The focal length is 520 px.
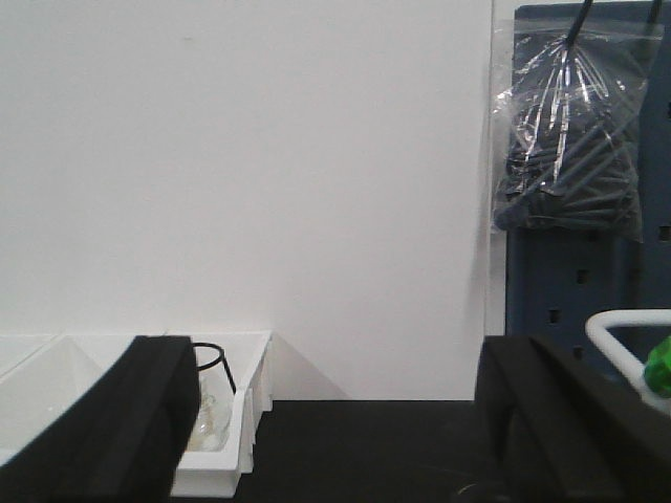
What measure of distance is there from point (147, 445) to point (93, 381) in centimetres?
78.5

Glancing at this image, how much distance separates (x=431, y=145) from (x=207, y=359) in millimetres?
411

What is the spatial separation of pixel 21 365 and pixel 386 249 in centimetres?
49.9

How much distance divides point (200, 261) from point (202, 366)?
0.565 ft

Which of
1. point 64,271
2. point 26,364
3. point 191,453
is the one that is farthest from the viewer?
point 64,271

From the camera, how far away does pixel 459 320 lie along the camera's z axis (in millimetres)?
746

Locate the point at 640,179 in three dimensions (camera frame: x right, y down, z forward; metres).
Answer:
(0.384, -0.069, 0.661)

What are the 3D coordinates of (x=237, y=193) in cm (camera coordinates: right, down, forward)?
(-13.6, -5.7, 72.3)

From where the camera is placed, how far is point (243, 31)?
0.679 metres

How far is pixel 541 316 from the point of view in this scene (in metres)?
0.708

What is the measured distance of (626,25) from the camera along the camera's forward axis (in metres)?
0.619

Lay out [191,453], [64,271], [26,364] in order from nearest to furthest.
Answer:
[191,453], [26,364], [64,271]

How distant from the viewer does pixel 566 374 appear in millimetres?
93

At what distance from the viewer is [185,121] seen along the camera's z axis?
2.317 ft

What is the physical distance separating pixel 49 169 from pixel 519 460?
30.72 inches

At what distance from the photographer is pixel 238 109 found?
70.1 centimetres

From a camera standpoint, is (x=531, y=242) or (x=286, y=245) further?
(x=286, y=245)

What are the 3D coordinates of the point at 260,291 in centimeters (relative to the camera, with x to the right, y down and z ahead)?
(-10.8, 8.4, 75.1)

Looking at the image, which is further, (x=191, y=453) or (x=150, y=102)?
(x=150, y=102)

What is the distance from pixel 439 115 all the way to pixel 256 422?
18.90 inches

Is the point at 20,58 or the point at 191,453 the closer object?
the point at 191,453

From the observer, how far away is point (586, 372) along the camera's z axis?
94 millimetres

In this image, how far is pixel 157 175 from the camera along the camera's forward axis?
0.723 metres
